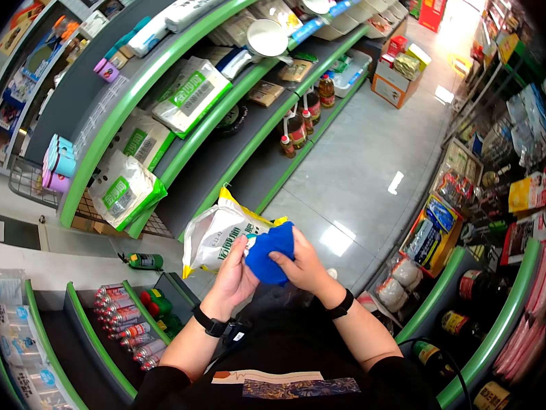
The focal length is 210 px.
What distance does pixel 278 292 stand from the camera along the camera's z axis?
1.976ft

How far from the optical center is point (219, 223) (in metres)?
0.83

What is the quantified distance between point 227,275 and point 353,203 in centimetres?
114.0

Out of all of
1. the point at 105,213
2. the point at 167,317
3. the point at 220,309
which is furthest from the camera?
the point at 167,317

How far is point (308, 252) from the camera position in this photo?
345 millimetres

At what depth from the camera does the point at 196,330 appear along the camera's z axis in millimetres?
311

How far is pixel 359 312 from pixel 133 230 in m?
0.67

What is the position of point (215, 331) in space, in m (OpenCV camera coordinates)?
(-0.102, 0.230, 0.320)

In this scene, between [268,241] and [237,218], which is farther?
[237,218]

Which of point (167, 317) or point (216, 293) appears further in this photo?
point (167, 317)

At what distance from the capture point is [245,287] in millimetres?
365

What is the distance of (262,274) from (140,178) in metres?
0.44

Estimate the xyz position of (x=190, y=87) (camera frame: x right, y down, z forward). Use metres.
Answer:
(-0.238, -0.344, 0.509)

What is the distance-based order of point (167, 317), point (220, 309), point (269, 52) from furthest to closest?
point (167, 317), point (269, 52), point (220, 309)

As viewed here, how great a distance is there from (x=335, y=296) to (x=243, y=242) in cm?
19.0

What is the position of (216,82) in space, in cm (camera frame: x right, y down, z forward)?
(-17.4, -38.3, 55.8)

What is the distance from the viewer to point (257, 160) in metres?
1.25

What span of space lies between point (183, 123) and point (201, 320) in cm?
52.2

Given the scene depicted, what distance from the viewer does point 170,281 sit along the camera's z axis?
128.0cm

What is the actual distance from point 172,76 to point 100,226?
1198 millimetres

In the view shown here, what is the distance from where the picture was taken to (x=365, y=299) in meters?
0.89

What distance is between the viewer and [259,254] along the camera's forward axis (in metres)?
0.33

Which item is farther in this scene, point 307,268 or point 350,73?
point 350,73
